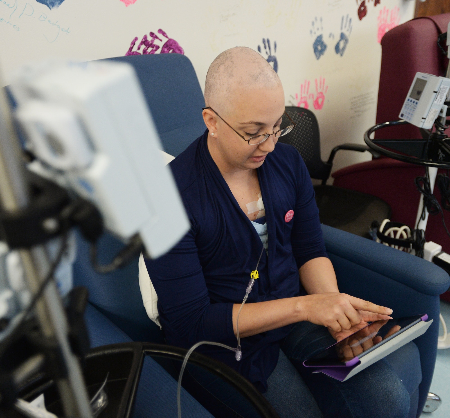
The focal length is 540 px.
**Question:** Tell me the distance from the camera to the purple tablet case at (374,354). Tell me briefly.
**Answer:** 93.0 centimetres from the camera.

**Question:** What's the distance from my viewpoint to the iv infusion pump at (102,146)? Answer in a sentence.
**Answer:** I'd say 51.1 centimetres.

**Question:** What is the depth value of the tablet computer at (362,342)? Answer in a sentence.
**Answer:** I'd estimate 97.9 centimetres.

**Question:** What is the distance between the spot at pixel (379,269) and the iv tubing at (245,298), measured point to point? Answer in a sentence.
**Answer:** I get 31.2 centimetres.

